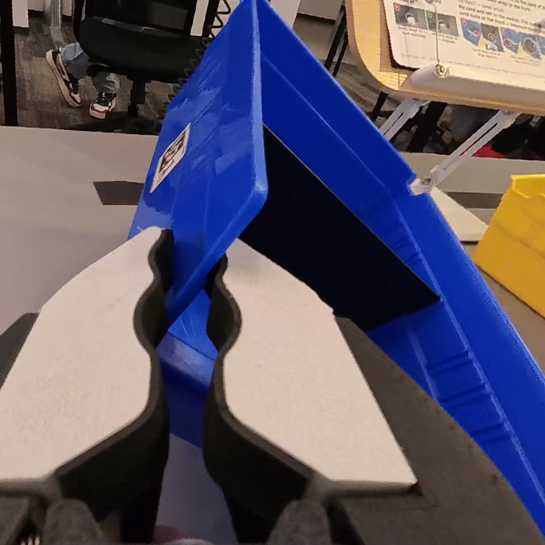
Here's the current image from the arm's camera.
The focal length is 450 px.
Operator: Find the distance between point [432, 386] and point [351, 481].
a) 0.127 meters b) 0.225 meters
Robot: b)
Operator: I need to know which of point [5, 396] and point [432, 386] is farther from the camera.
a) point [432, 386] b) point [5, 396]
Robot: a)
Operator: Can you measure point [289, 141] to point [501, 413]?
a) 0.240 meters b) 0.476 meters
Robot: a)
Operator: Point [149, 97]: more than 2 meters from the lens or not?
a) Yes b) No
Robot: a)
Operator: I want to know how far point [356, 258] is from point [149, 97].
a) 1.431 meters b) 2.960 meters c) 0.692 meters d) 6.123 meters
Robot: b)
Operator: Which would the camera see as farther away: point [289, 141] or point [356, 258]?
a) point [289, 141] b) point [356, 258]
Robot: a)
